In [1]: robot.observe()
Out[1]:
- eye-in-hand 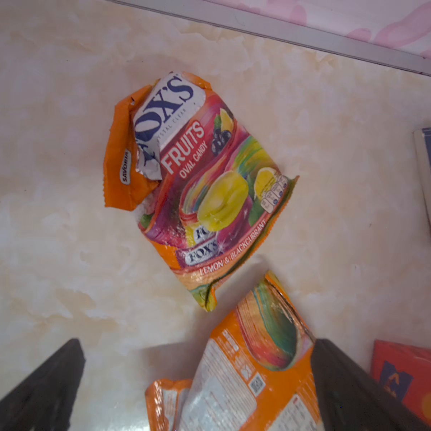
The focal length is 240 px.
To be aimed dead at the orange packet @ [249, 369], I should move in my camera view down.
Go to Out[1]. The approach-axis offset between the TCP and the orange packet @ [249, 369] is 53 mm.
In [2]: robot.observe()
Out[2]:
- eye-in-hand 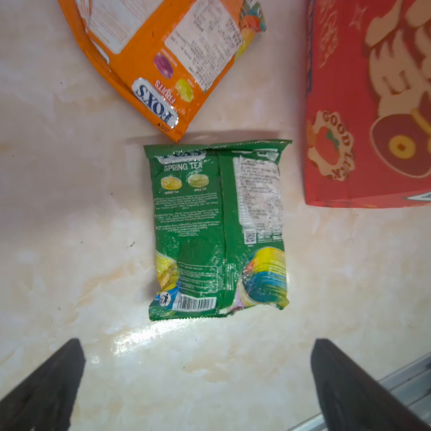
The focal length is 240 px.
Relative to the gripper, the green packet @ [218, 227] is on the right.
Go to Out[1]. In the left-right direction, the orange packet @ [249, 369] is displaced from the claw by 41 mm right.
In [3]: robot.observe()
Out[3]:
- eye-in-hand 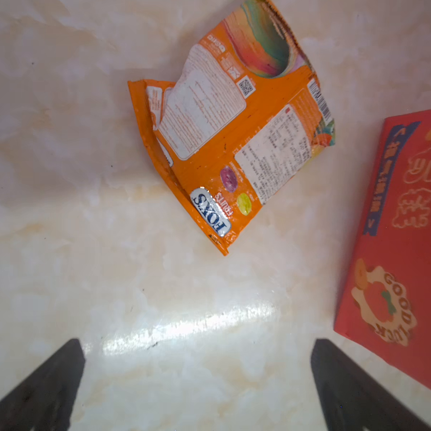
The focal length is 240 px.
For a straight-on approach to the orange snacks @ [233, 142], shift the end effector 28 mm right and 53 mm up.
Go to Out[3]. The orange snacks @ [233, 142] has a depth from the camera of 173 mm.
